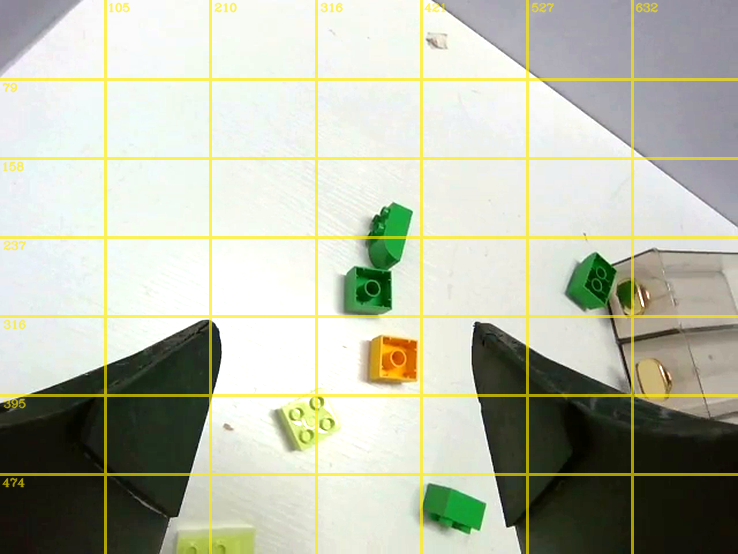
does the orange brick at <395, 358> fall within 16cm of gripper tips no
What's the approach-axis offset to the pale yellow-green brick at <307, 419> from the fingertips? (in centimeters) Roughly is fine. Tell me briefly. 4cm ahead.
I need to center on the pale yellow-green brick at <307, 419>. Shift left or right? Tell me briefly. Left, I think.
